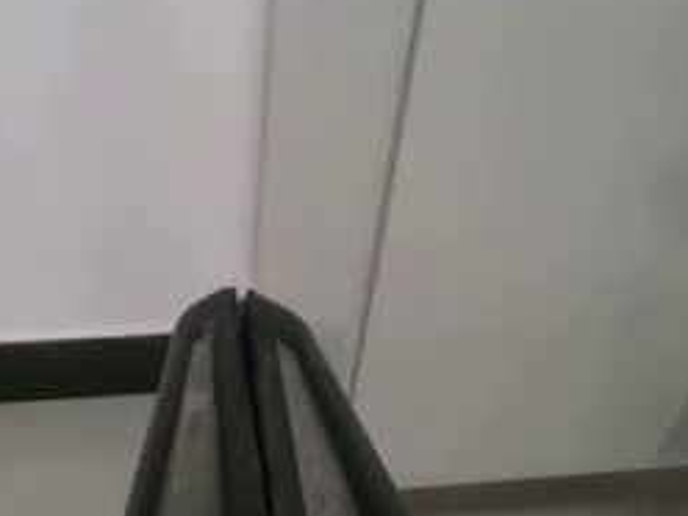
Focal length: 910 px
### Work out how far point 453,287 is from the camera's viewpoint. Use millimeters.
509 millimeters

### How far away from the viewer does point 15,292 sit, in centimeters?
68.4 centimeters

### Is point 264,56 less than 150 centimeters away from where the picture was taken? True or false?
true

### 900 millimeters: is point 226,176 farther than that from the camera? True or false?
false

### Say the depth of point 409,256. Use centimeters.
48.5 centimeters

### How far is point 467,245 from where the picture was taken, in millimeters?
495 millimeters

